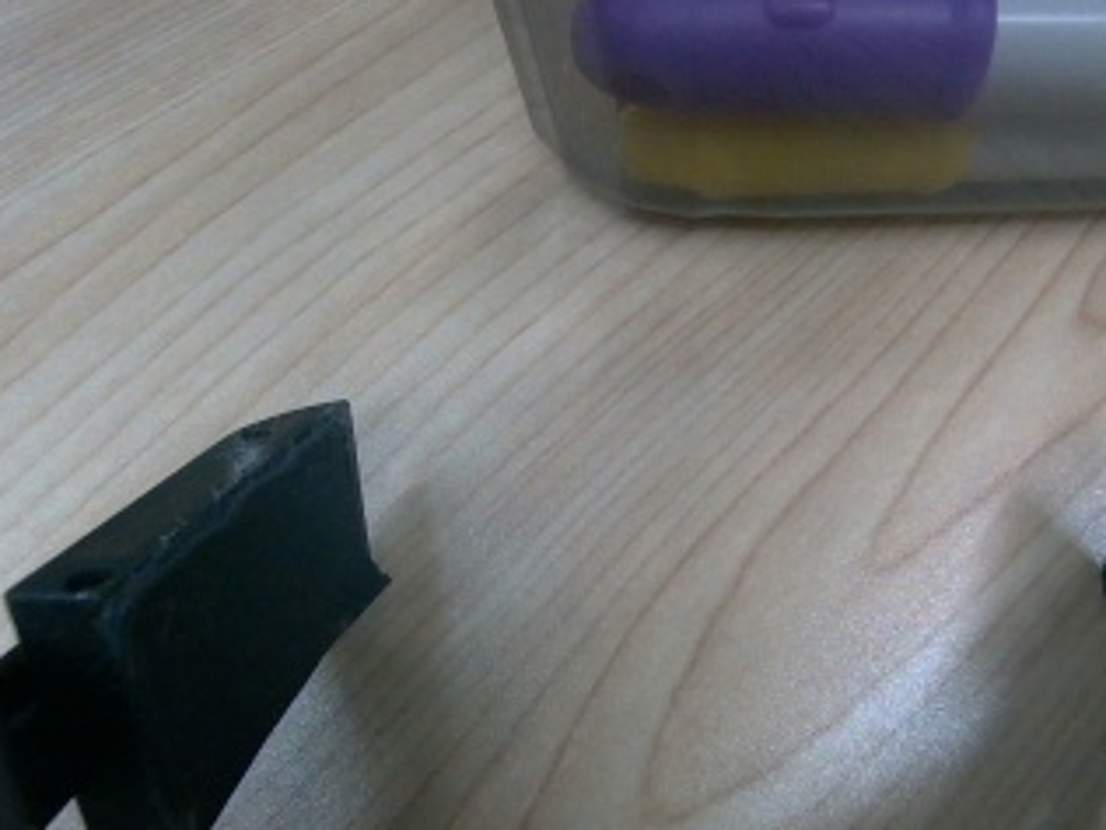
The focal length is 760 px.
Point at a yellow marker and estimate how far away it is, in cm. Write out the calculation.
Location: (729, 155)
Edge pixels: (623, 149), (965, 167)
Size in the image = √((965 − 623)² + (167 − 149)²) = 342 px
Physical size ≈ 4.9 cm
Depth = focal length × physical size / size in the image = 760 × 4.9 / 342 = 10.9 cm
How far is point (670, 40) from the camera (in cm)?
8.6
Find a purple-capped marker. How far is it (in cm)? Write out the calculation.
Location: (841, 50)
Edge pixels: (575, 54), (988, 54)
Size in the image = 988 − 575 = 413 px
Physical size ≈ 4.9 cm
Depth = focal length × physical size / size in the image = 760 × 4.9 / 413 = 9.0 cm
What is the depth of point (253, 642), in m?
0.066
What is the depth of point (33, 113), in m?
0.128
